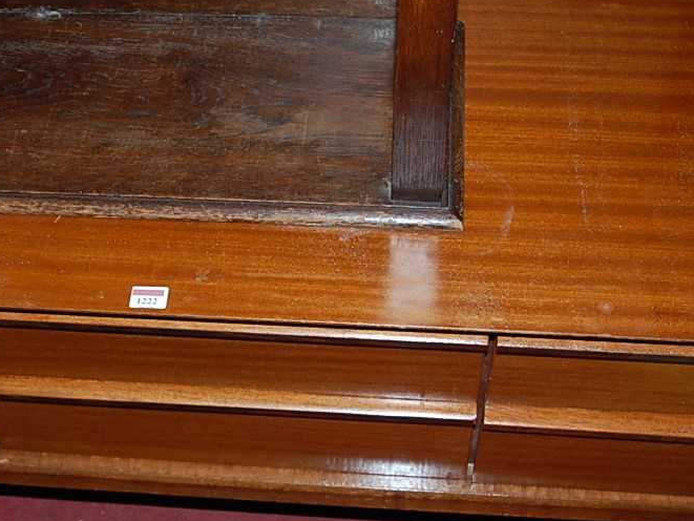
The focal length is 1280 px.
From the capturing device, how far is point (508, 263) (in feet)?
4.08

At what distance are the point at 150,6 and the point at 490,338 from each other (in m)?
0.58

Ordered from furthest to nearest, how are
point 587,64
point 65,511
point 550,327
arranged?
point 65,511 > point 587,64 > point 550,327

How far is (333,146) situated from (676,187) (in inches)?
13.6

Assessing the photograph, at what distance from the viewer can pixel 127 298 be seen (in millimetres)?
1203

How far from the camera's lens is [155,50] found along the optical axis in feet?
4.73

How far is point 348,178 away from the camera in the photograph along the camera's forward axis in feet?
4.29

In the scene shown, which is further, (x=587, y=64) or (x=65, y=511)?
(x=65, y=511)

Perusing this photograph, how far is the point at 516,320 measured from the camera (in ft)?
3.93

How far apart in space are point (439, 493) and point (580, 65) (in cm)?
49

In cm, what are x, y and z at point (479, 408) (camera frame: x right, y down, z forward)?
(13, 15, 131)

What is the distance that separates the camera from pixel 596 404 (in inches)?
51.3

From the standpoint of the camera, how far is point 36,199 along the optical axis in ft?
4.21

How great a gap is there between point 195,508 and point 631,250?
32.7 inches

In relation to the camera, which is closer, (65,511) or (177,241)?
(177,241)

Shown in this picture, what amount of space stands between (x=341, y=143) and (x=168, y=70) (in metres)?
0.23

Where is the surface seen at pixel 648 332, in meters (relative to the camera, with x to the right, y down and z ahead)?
(0.27, 0.07, 1.19)

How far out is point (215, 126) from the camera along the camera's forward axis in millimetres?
1362

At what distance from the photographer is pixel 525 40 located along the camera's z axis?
1.44 m

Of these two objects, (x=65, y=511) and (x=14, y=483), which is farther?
(x=65, y=511)

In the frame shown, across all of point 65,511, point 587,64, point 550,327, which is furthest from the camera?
point 65,511

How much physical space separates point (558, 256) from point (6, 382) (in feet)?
1.89

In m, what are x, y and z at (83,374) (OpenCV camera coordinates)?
(-0.27, 0.12, 1.32)
